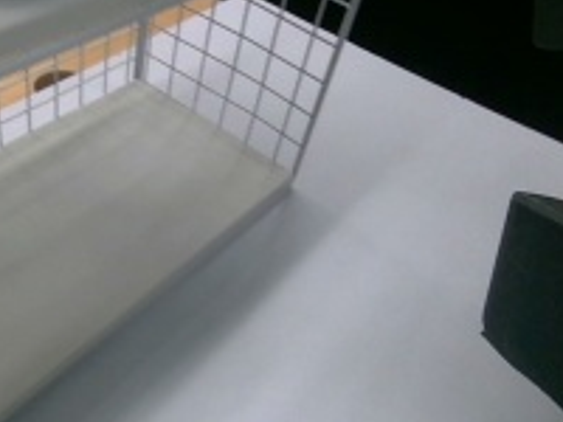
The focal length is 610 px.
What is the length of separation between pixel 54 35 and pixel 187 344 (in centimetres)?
20.7

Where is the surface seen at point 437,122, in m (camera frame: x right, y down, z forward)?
(0.129, -0.076, 0.561)

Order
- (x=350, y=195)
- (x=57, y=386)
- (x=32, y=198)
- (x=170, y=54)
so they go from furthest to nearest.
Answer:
1. (x=170, y=54)
2. (x=350, y=195)
3. (x=32, y=198)
4. (x=57, y=386)

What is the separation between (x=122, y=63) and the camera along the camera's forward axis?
1.656 ft

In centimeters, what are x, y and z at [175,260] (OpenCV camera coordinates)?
(-6.3, 2.9, 35.7)

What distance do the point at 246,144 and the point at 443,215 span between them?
15.1 cm

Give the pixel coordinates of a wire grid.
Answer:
(237, 46)

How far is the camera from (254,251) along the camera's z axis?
0.40 m

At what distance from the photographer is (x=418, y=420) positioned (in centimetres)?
34.2

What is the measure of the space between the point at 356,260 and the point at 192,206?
113 mm

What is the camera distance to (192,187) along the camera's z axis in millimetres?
406

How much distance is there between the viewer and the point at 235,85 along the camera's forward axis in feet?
1.73

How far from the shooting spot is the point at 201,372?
32.5cm

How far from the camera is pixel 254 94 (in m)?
0.53

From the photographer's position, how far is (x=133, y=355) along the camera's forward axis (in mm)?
320

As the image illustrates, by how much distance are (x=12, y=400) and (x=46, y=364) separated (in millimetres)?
25

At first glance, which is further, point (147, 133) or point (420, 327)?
point (147, 133)

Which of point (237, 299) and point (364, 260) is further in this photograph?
point (364, 260)
